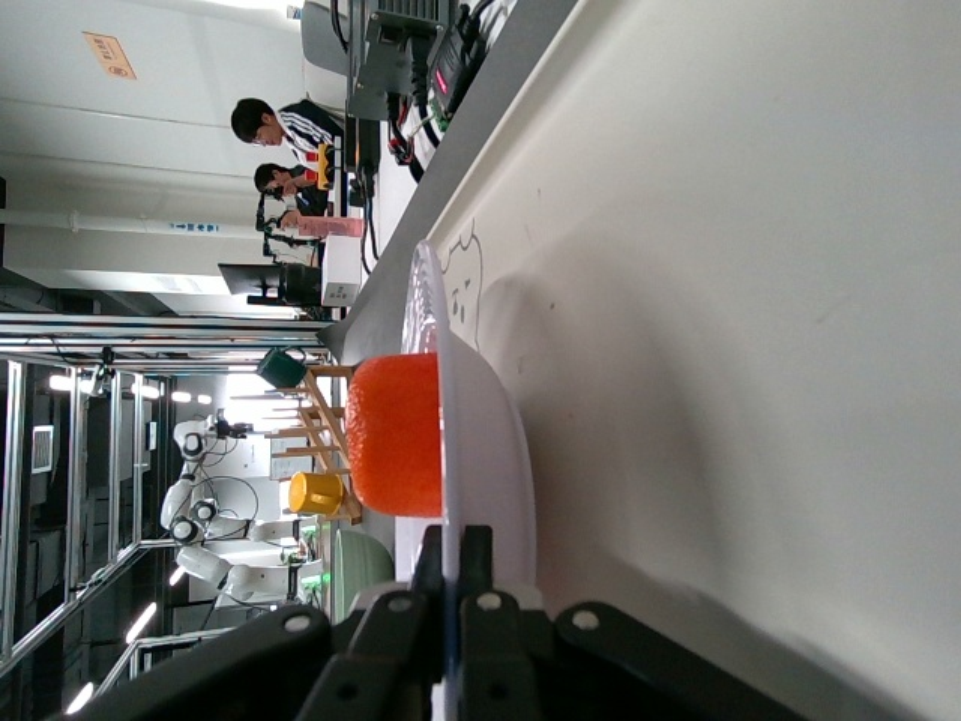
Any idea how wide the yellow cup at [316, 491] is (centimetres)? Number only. 6.3
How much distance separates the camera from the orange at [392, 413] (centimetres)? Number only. 19.9
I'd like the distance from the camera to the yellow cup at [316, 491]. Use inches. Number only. 36.9
